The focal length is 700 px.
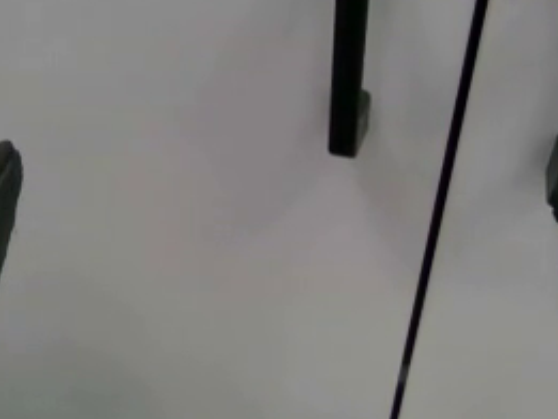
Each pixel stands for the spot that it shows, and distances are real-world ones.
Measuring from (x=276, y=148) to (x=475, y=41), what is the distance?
0.301ft

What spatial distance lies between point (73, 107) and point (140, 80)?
0.041m

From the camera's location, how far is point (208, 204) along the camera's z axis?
326mm

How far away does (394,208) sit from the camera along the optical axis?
29.7 centimetres

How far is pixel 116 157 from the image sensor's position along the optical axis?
0.324 metres

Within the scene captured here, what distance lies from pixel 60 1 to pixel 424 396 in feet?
0.867

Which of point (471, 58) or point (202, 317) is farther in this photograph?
point (202, 317)

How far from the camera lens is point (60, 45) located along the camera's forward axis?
0.291m

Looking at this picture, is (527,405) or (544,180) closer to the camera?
(544,180)

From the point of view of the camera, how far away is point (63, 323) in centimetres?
43.6

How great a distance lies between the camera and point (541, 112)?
9.88 inches

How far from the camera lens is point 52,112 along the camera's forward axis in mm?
318

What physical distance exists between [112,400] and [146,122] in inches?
9.87

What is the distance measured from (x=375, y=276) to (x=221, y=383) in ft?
0.474

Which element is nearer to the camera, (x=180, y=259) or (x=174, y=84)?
(x=174, y=84)

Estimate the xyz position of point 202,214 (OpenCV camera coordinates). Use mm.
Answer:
(-38, 3, 333)

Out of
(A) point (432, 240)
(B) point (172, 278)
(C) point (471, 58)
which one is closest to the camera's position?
(C) point (471, 58)

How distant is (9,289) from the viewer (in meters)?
0.428

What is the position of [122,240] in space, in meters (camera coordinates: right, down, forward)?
(-0.083, 0.016, 0.362)

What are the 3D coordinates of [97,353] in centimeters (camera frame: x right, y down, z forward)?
(-11.8, 9.3, 44.6)

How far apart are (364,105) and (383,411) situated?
0.661ft

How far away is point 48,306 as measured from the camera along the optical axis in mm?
428

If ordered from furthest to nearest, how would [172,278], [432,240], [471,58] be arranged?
[172,278], [432,240], [471,58]
